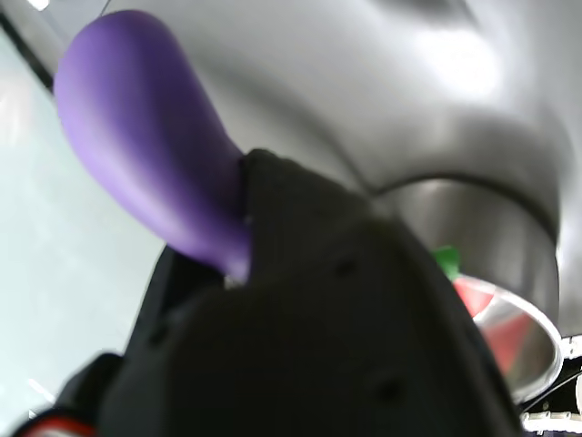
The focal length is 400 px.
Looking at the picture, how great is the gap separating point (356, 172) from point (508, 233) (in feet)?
0.45

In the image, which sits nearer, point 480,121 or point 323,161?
point 480,121

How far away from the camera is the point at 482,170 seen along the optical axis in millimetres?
247

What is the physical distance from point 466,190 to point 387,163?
0.224 ft

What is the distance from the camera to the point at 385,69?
0.755 feet

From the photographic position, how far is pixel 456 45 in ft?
0.63

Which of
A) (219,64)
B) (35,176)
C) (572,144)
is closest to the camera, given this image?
(572,144)

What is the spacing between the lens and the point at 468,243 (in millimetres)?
203

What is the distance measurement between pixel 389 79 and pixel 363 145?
0.06 m

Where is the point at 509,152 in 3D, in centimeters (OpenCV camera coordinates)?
(15.5, -4.7, 22.6)

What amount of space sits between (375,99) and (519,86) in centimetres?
10.3

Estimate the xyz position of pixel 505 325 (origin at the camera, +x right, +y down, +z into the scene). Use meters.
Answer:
(0.215, 0.101, 0.315)

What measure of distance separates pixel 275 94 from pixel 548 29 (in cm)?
20.8

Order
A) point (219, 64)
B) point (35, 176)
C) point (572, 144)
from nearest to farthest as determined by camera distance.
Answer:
1. point (572, 144)
2. point (219, 64)
3. point (35, 176)

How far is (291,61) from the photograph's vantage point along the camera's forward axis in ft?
0.85

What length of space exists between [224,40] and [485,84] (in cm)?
18.7

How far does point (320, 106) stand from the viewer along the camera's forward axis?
278 millimetres

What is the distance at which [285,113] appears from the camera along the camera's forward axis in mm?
297

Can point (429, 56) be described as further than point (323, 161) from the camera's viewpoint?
No

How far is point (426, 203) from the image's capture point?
24.4 centimetres

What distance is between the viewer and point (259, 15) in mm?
239

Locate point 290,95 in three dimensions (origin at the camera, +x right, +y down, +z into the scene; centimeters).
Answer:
(0.6, -9.4, 28.1)

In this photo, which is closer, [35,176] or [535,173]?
[535,173]
